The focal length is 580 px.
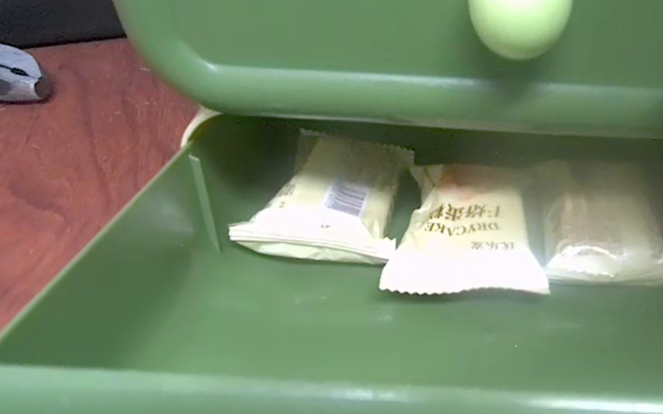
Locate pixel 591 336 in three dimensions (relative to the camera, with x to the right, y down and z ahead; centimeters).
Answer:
(7.9, 3.7, 16.2)

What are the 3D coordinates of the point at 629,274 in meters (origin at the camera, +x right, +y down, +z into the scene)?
(0.097, 0.021, 0.172)

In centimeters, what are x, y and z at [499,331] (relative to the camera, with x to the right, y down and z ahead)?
(5.2, 3.6, 17.0)

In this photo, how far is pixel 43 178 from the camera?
1.001ft

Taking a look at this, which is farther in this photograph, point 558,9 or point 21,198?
point 21,198

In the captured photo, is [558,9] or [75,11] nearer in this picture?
[558,9]

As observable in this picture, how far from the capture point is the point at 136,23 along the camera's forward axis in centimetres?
16.1

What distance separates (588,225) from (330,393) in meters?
0.138

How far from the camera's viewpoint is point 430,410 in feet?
0.245

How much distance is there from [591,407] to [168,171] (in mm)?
140

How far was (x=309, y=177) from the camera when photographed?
21.4 centimetres

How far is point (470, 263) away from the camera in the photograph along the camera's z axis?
0.600 ft

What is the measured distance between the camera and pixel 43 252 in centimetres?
26.9

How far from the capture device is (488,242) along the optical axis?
0.618ft

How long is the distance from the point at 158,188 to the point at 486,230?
98 millimetres

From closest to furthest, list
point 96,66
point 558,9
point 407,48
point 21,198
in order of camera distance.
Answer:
point 558,9, point 407,48, point 21,198, point 96,66

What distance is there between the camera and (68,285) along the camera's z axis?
148 millimetres

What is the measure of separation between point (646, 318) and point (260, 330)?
0.118 metres

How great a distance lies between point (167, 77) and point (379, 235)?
74mm

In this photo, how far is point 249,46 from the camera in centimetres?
15.8

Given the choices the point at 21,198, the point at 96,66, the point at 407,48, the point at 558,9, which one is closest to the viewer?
the point at 558,9

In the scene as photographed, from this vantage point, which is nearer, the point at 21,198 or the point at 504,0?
the point at 504,0
